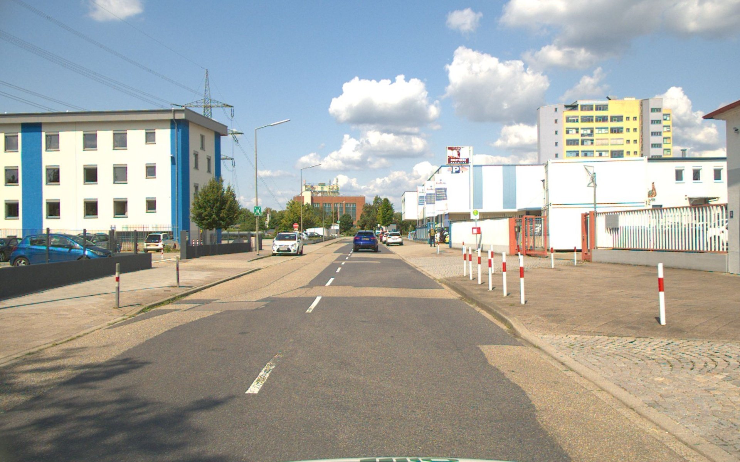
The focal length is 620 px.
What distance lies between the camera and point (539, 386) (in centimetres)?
666

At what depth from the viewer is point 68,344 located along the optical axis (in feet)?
32.6

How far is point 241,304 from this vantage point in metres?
14.5

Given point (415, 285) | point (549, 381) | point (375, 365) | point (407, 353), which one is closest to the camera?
point (549, 381)

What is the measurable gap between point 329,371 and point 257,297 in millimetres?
9183

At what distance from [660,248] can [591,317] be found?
12748mm

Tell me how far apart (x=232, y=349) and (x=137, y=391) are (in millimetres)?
2400

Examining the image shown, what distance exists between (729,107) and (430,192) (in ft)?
189

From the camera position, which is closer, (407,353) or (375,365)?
(375,365)

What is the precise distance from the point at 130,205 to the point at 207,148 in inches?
410

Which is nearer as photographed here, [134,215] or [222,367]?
[222,367]

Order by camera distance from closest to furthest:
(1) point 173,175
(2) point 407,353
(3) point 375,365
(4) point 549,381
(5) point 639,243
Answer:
(4) point 549,381
(3) point 375,365
(2) point 407,353
(5) point 639,243
(1) point 173,175

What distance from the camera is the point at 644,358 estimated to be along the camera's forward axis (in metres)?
7.76

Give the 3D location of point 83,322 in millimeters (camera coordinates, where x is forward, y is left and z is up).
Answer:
(12039, 5658, -1765)

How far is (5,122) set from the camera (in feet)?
191

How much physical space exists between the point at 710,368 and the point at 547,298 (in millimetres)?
6771

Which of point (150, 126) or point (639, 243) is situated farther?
point (150, 126)

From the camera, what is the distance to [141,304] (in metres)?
14.4

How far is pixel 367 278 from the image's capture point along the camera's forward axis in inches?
862

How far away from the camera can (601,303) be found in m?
12.5

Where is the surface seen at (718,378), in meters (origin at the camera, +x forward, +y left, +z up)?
(6.59, -3.63, -1.53)

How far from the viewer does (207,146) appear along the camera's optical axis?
6459 centimetres

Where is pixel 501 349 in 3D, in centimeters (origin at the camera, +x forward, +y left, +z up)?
(875, -176, -164)
